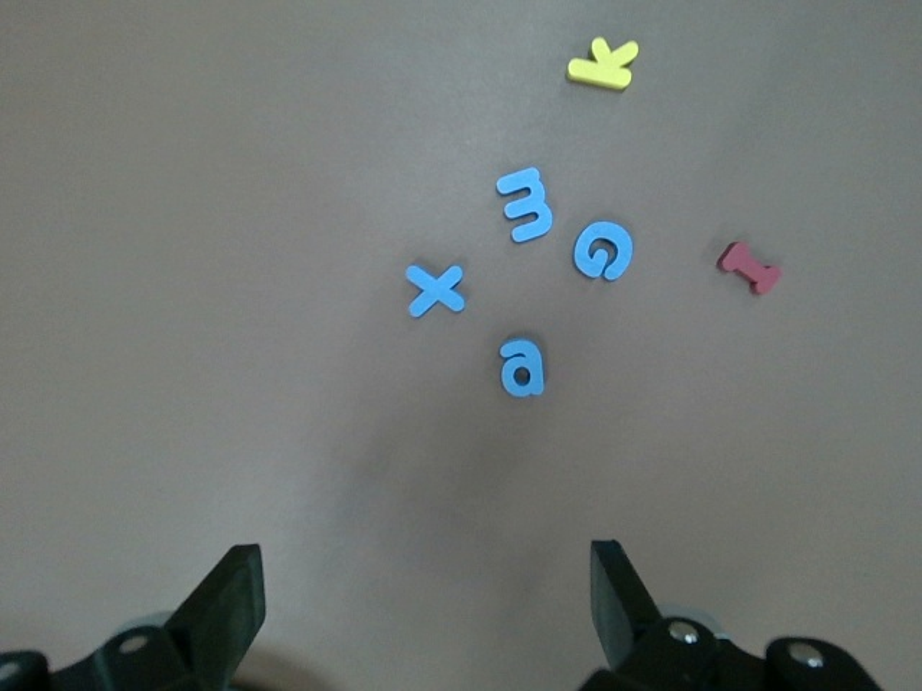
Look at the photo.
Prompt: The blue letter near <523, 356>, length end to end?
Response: 3.4 cm

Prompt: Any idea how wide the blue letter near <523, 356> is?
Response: 2.4 cm

